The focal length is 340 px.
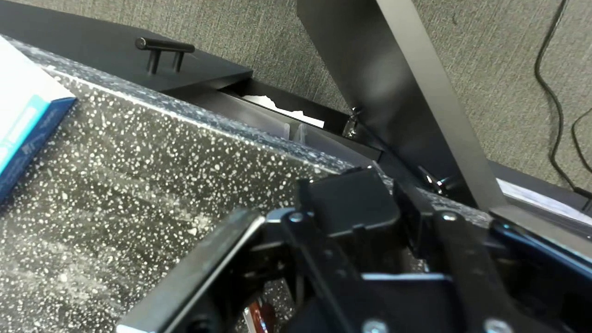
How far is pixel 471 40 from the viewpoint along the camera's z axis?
0.990 metres

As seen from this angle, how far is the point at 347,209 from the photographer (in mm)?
139

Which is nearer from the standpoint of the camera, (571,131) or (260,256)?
(260,256)

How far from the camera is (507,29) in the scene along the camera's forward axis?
38.53 inches

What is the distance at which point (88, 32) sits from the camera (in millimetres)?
405

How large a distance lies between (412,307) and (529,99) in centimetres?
119.5

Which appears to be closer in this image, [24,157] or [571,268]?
[571,268]

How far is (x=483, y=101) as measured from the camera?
1043mm

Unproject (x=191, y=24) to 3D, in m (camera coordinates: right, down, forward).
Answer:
(-0.298, -0.407, 0.966)

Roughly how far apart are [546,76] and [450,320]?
120.6cm

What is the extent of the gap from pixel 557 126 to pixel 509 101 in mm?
177

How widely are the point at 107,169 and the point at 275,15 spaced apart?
2.862 feet

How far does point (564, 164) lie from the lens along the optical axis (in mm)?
1081

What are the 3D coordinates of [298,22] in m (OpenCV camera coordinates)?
(0.006, -0.410, 0.962)

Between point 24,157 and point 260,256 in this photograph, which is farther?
point 24,157

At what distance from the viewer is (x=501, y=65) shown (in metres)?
1.010

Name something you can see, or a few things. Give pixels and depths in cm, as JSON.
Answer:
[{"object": "box", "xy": [351, 199], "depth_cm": 14.3}]

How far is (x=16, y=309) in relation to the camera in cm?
23.0
